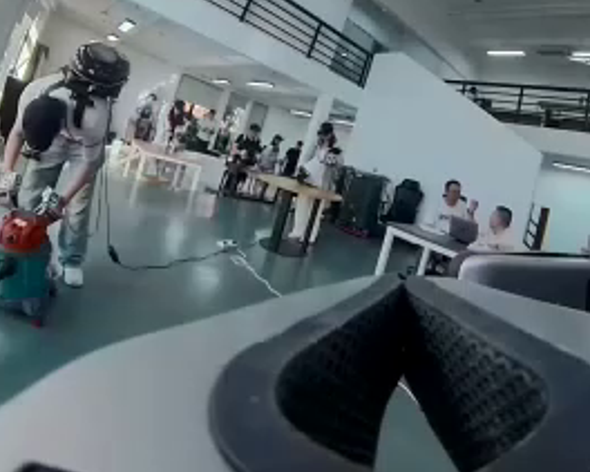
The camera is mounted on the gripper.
Along the camera's viewing axis, how much farther is the spot at (168, 1) than the spot at (222, 307)? (in m)
1.72
